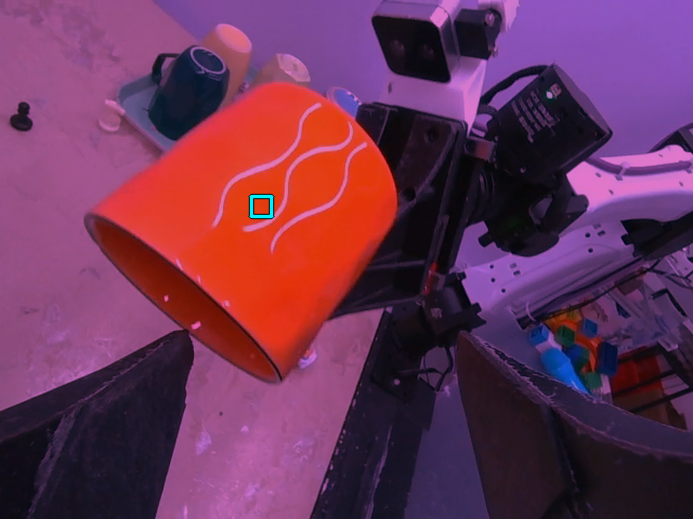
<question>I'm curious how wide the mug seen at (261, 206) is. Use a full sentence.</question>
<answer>The breadth of the mug seen at (261, 206) is about 101 mm.</answer>
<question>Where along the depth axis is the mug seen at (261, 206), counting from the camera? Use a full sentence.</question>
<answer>The photo places the mug seen at (261, 206) at a depth of 138 mm.</answer>
